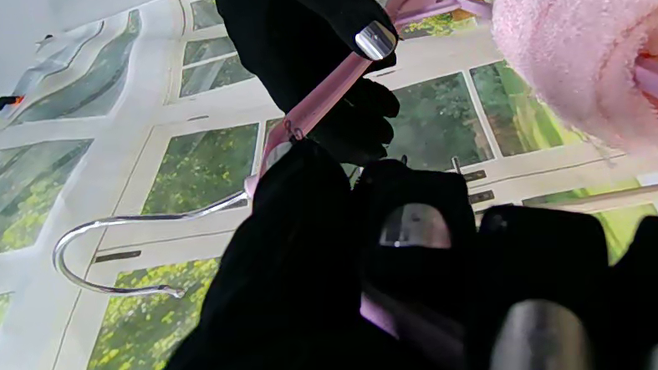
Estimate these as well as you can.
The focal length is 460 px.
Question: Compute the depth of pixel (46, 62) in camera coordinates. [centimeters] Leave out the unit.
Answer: 111.6

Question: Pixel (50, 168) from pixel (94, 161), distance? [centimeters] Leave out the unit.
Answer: 7.4

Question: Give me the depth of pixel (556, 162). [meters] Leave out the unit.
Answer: 0.673

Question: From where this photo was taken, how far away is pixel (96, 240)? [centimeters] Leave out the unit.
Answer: 74.3

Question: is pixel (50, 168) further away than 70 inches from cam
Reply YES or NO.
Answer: NO.

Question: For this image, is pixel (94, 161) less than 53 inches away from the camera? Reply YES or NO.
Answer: YES.

